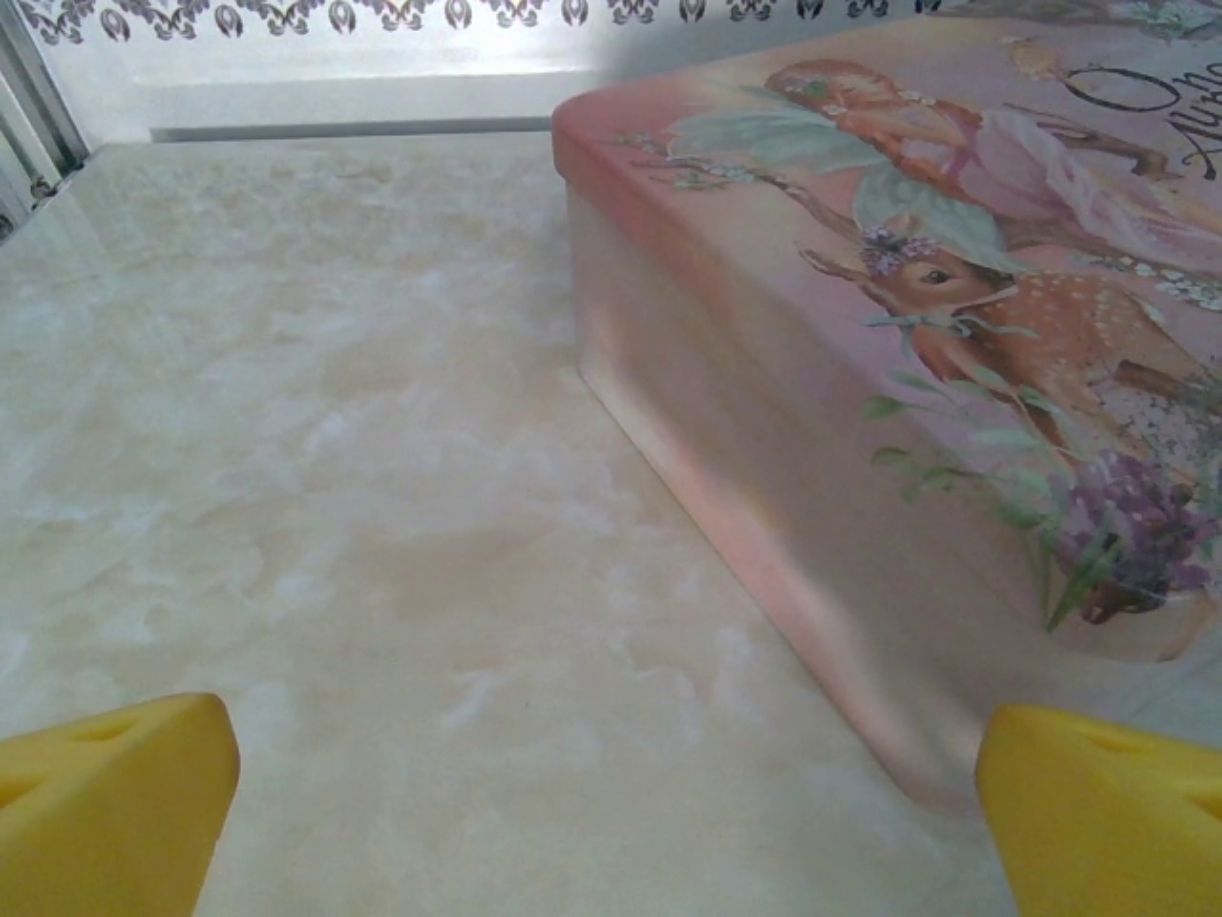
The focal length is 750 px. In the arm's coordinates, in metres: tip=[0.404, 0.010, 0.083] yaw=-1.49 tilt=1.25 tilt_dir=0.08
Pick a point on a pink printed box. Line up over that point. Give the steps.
Pink printed box: pixel (898, 268)
Spot straight below the gripper: (605, 904)
Error right in the picture ≈ 0.054 m
Error up in the picture ≈ 0.080 m
Picture right, in the arm's axes = (cos(yaw), sin(yaw)) = (cos(-1.49), sin(-1.49)) = (0.081, -0.997)
Picture up, in the arm's axes = (-sin(yaw), cos(yaw)) = (0.997, 0.081)
Move = error right · picture right + error up · picture up = 0.054 · (0.081, -0.997) + 0.080 · (0.997, 0.081) = (0.084, -0.047) m
New position = tip + move = (0.404, 0.010) + (0.084, -0.047) = (0.488, -0.037) m
Distance to move = √(0.084² + (-0.047)²) = 0.096 m
Already lined up (within 0.02 m)? 0.096 ≥ 0.02, so no
